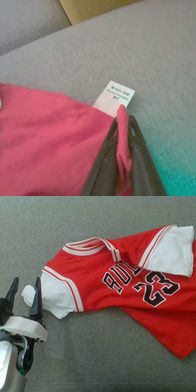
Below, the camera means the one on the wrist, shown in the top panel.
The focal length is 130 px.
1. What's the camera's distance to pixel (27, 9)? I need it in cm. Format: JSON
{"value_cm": 47.5}
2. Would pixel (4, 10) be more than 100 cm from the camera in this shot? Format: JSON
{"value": false}
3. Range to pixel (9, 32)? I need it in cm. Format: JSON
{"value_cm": 43.1}
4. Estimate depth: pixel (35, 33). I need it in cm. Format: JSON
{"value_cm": 42.5}
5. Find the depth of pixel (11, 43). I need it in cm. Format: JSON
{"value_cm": 42.5}
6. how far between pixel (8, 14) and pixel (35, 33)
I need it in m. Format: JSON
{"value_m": 0.135}
